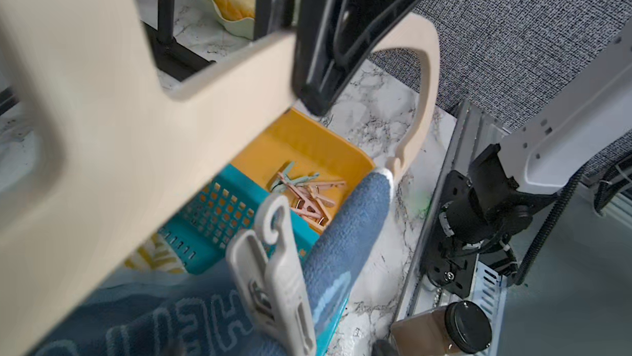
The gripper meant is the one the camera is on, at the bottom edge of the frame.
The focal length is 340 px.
- What's the forward offset of the white clothespin from the fingertips along the tool axis?
- 8 mm
- Looking at the wrist camera feed, what's the up/down separation between the white clothespin and the gripper's pointing line?
- Up 15 mm
- How far should the hand move laterally to line up with the white clothespin?
- Right 1 mm
